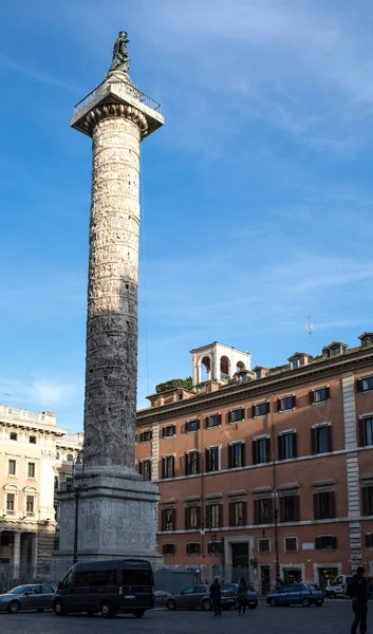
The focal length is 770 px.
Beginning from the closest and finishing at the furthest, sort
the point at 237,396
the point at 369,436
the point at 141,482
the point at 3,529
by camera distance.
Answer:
the point at 141,482 < the point at 369,436 < the point at 237,396 < the point at 3,529

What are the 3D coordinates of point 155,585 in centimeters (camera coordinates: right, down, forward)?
(-109, 959, 2748)

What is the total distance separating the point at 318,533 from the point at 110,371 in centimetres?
1605

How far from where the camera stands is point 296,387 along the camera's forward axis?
40750mm

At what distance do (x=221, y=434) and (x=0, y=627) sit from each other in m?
27.8

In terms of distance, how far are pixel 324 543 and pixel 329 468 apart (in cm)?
357

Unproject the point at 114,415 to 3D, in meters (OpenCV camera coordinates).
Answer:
(-2.53, 3.48, 27.16)

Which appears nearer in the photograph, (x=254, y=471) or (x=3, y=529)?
(x=254, y=471)

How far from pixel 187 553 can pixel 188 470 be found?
4.69 metres

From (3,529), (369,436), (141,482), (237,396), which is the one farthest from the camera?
(3,529)

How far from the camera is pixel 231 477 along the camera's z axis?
140 ft

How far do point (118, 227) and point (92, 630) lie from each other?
1664cm

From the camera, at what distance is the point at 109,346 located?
1098 inches

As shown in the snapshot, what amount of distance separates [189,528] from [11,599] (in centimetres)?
2159

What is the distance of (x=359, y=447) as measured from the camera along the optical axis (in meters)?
36.7

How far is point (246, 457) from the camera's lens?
42.3 metres

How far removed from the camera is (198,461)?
45.2 meters

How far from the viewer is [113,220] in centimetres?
2923

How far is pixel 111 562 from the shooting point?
20484 millimetres

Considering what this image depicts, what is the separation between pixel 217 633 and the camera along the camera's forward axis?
15477mm

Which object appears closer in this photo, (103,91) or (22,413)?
(103,91)

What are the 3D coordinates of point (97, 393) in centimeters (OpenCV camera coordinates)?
(-317, 273, 2748)

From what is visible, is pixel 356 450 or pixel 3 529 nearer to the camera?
pixel 356 450
